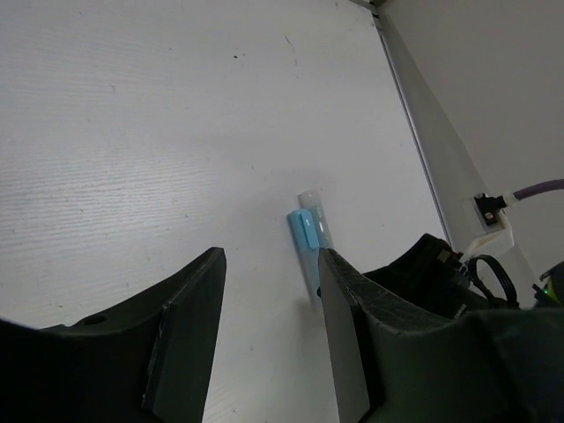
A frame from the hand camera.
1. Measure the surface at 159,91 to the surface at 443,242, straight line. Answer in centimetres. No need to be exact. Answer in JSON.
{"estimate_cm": 28}
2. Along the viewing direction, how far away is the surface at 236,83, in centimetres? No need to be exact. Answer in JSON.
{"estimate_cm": 38}
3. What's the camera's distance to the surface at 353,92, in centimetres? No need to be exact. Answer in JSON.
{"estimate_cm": 53}
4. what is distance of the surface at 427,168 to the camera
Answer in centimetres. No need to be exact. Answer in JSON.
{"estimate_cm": 66}
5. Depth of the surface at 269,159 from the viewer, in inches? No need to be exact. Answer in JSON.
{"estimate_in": 15}
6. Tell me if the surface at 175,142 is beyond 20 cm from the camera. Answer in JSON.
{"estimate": true}
